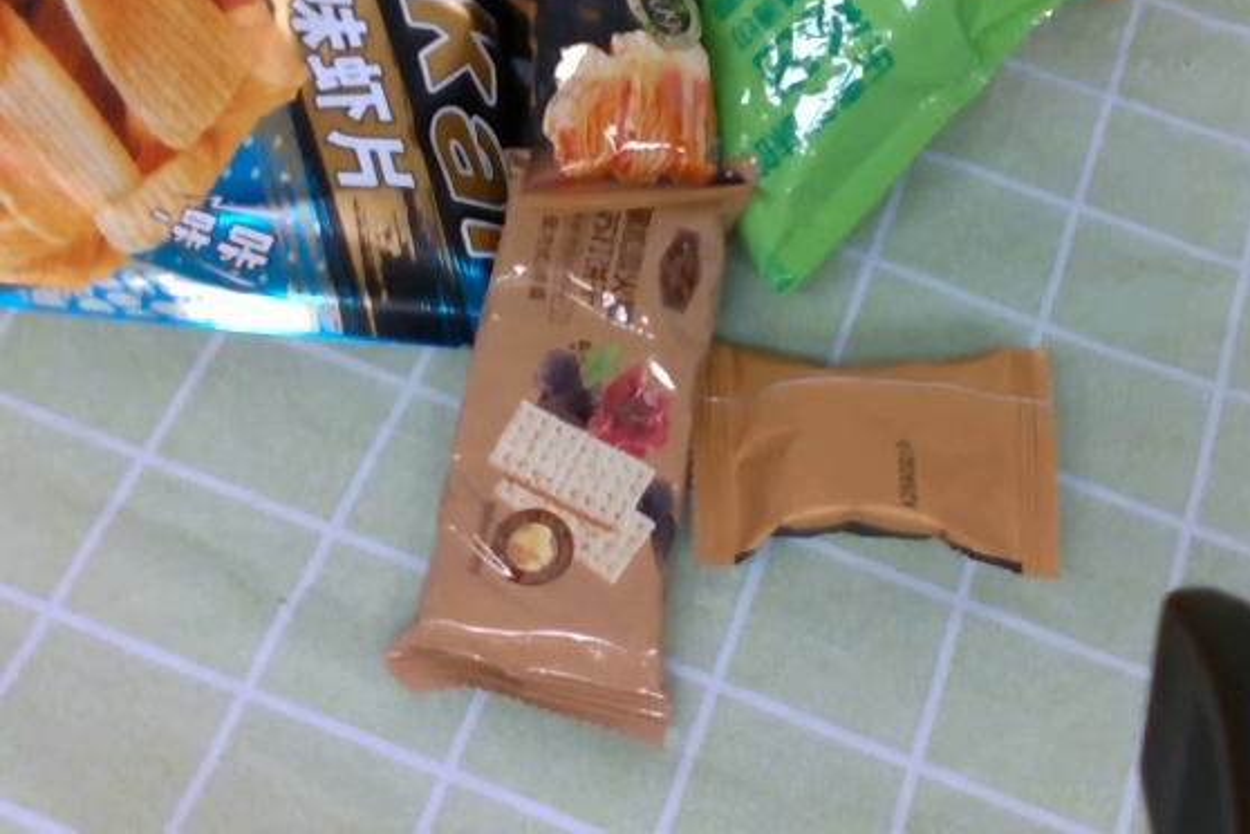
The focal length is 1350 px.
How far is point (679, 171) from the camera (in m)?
0.32
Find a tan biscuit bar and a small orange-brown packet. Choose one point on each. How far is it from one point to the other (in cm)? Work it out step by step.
Tan biscuit bar: at (581, 465), depth ≈ 29.9 cm
Small orange-brown packet: at (877, 460), depth ≈ 30.3 cm
Offset in the image plane ≈ 6.6 cm
Depth offset = 30.3 - 29.9 = 0.4 cm
Total distance = √(offset in the image plane² + depth offset²) = √(6.6² + 0.4²) = 6.6 cm
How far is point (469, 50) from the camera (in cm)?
33.2
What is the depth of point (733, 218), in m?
0.33
